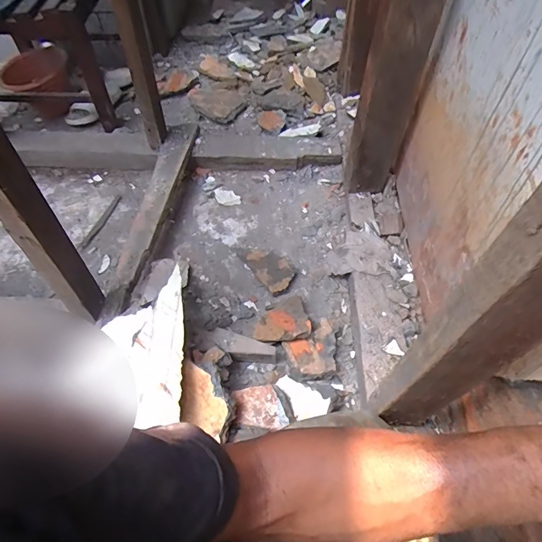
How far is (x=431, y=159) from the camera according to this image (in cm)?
93.0

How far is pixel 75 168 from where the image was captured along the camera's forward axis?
1344 millimetres

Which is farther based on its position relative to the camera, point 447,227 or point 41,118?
point 41,118

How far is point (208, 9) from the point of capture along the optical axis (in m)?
2.107

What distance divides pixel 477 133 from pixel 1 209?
0.849 metres

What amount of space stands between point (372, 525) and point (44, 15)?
153.7cm

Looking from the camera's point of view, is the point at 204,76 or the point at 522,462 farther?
the point at 204,76

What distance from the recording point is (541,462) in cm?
28.0

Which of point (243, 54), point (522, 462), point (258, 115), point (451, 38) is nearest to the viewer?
point (522, 462)

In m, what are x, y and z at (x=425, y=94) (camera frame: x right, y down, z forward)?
(0.398, -0.455, 1.019)

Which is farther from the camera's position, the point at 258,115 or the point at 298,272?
the point at 258,115

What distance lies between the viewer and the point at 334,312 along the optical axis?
3.446 ft

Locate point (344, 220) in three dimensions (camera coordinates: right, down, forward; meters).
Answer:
(0.227, -0.157, 1.221)

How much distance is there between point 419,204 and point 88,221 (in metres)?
0.983

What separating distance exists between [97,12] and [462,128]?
1444mm

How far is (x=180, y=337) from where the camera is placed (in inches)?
31.90

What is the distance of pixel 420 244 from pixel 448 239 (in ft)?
0.505

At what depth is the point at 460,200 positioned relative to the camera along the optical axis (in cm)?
79.8

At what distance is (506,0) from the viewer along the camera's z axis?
2.151 feet

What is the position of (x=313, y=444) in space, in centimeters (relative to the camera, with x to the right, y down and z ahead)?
(3.4, 14.0, 32.0)

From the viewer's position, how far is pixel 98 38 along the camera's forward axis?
1.649m

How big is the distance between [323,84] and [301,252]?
2.460 feet

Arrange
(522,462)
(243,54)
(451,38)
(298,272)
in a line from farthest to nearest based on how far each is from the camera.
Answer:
(243,54)
(298,272)
(451,38)
(522,462)
